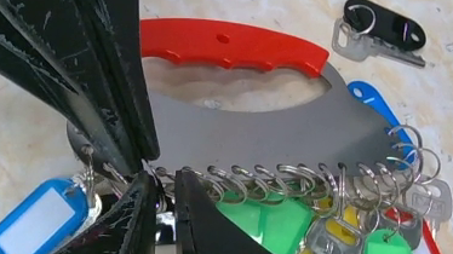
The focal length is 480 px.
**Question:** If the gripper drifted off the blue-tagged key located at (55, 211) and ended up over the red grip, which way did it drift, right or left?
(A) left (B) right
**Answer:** B

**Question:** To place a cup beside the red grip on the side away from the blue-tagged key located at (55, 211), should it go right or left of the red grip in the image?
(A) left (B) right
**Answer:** B

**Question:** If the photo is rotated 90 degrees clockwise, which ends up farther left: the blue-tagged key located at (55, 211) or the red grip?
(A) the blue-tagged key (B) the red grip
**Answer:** A

